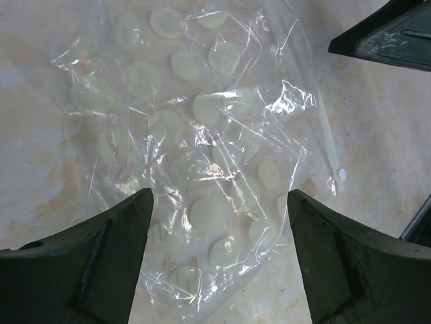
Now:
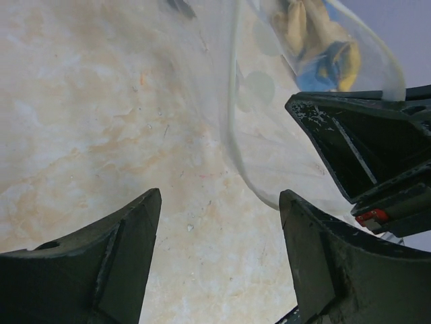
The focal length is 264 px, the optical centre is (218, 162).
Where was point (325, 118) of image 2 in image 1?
moved
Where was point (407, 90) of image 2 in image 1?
moved
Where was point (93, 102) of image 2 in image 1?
[14, 137]
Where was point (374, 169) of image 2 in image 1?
out of view
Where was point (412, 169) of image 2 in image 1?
moved
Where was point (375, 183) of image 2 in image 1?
moved
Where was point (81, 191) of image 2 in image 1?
hidden
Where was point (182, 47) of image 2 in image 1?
out of view
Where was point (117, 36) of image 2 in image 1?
[10, 0]
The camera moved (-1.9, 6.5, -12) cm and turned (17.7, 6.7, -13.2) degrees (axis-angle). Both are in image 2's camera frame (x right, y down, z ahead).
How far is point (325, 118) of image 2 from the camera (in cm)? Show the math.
Match in image 1: it moved, so can't triangulate
Estimated depth: about 16.4 cm
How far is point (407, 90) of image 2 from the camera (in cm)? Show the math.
Match in image 1: it moved, so can't triangulate
Estimated depth: about 14.5 cm
